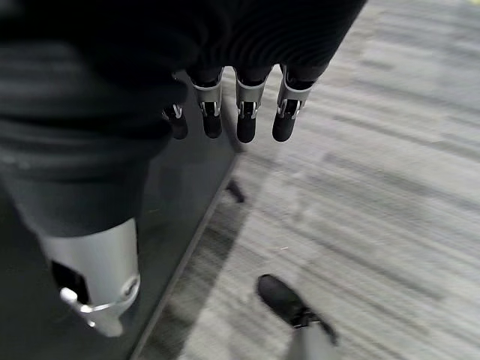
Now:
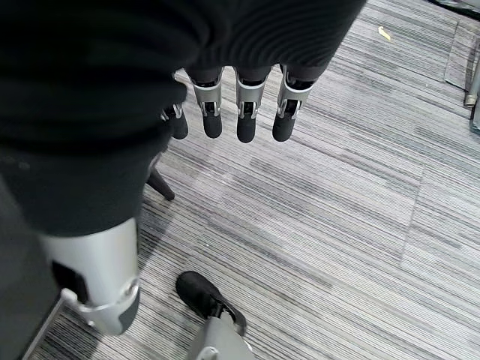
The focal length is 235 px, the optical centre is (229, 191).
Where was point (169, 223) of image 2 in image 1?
[242, 226]
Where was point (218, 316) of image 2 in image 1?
[309, 326]
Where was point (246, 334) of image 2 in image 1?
[338, 346]
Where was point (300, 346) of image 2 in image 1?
out of view
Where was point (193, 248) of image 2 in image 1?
[269, 251]
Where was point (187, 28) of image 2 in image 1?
on the gripper
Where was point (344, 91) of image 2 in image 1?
[433, 68]
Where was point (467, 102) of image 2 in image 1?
out of view
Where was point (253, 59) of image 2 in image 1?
on the gripper
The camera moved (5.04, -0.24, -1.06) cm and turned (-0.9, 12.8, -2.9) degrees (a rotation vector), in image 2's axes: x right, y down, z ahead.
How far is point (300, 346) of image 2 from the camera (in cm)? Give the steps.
Same point in image 1: out of view, so can't triangulate
Depth by eye: about 50.4 cm
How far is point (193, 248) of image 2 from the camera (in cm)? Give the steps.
Same point in image 1: (269, 251)
Lens distortion: small
Corrected for the turn = (269, 251) rotated by (0.9, -12.8, 2.9) degrees = (213, 247)
Parallax in x = 213 - 193 = 20 px
Pixels from centre = 213 - 229 = -16 px
Depth = (focal length * move right - pixels from centre * move ahead) / parallax = (235 * 5.04 - (-16) * (-1.06)) / 20 = (1184.4 - 16.96) / 20 = 1167.44 / 20 = 58.4 cm
